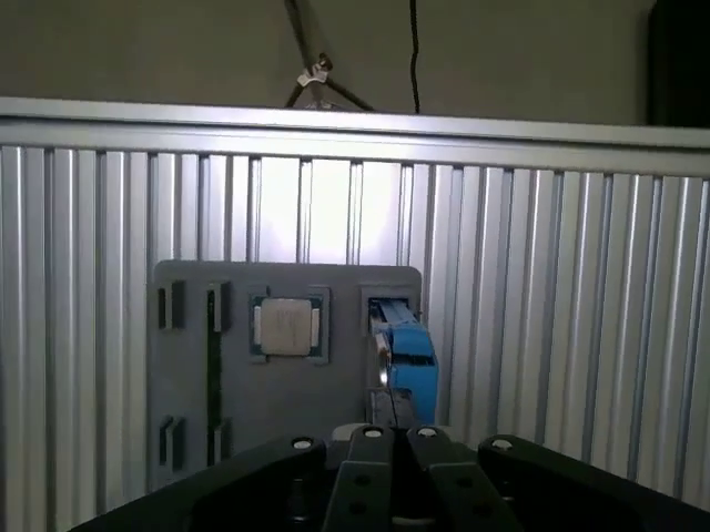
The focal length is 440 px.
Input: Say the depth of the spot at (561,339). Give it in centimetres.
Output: Around 35.0cm.
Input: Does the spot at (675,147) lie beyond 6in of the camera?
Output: yes
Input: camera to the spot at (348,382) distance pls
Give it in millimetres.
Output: Approximately 342mm.
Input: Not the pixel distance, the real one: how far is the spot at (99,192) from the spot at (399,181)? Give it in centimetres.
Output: 23.4cm or so.
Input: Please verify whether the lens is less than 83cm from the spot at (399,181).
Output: yes
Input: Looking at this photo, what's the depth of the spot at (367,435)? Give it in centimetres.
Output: The depth is 12.1cm.
